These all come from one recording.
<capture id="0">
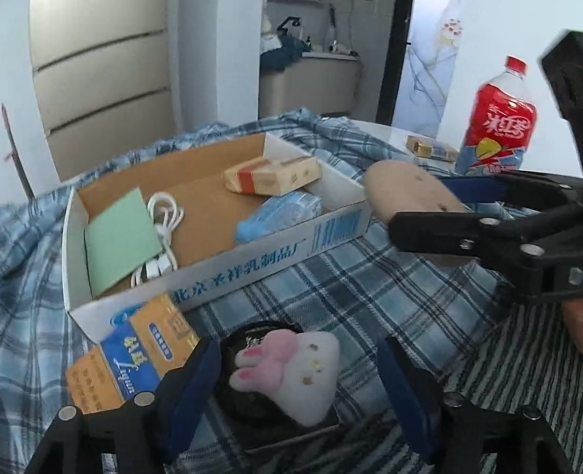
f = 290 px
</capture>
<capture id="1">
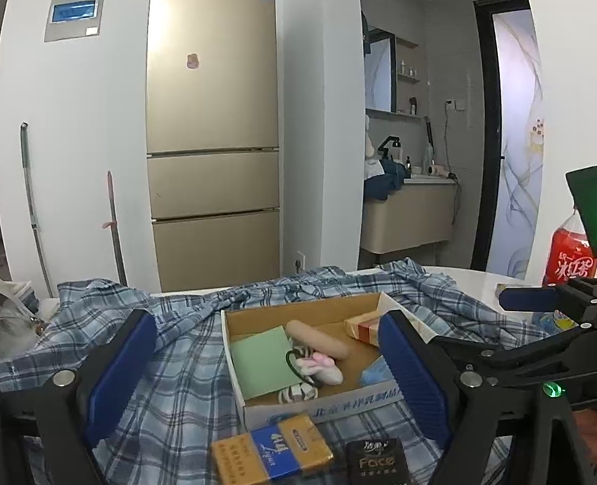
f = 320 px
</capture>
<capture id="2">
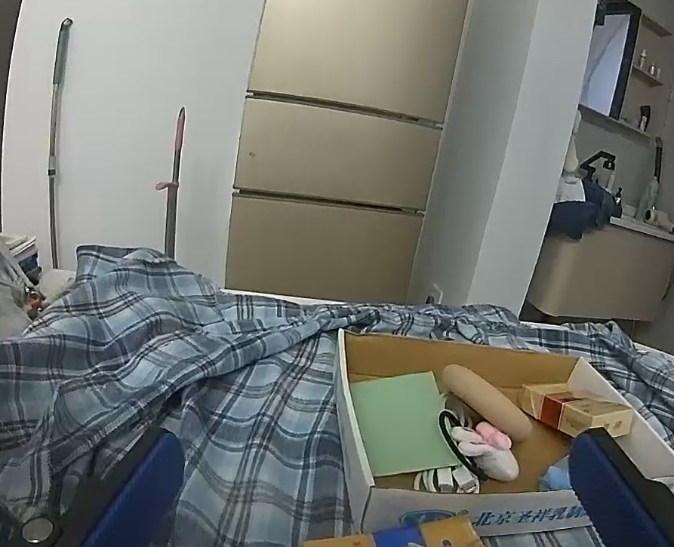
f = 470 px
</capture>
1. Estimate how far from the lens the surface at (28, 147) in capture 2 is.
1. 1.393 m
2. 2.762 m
1.
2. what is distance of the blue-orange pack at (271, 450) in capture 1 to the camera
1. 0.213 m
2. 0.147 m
1.
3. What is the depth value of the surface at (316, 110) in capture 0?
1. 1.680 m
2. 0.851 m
1.
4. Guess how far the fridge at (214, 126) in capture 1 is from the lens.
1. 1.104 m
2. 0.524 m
1.
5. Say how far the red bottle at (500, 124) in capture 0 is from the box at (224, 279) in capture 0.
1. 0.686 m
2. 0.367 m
2.
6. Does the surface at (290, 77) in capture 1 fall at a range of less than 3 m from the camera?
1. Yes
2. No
1.
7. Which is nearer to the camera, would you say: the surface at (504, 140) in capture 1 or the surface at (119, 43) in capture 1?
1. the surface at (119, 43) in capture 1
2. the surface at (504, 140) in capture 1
1.
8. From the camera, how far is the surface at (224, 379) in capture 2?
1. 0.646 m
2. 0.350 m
2.
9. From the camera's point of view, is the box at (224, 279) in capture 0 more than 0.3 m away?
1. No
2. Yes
1.
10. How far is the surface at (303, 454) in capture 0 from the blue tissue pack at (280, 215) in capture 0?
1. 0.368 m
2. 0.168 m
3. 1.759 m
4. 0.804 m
2.
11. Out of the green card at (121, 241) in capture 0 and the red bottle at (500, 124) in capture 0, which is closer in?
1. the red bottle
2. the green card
2.
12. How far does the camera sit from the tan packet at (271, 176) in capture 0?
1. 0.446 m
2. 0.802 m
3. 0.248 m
3.
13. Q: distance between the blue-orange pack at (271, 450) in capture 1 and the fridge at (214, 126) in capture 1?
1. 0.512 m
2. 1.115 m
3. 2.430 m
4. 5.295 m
2.
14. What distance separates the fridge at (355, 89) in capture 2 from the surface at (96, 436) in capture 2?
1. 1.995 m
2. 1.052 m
2.
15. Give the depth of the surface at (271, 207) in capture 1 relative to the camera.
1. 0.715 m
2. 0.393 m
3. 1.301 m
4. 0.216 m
3.
